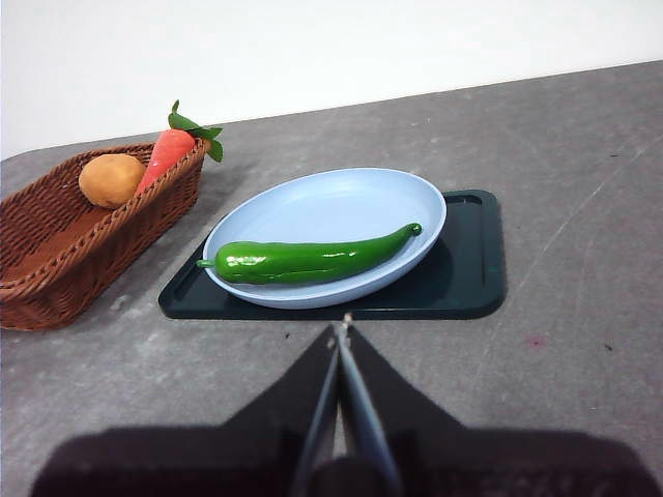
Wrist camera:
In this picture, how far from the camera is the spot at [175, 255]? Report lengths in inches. 17.8 inches.
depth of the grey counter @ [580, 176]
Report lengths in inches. 16.4 inches.
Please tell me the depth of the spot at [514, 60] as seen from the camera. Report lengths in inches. 25.9 inches.
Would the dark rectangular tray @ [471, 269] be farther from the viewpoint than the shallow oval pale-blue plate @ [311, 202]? No.
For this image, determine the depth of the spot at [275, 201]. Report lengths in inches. 17.6 inches.
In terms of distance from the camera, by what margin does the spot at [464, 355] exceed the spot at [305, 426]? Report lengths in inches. 7.8 inches.
